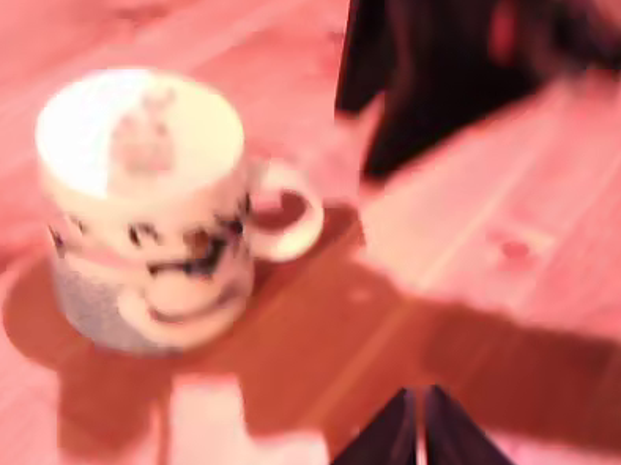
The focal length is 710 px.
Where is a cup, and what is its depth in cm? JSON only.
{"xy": [152, 182], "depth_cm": 24.1}
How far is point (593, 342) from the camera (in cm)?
33.8
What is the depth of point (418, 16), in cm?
20.8
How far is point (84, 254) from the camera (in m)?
0.252
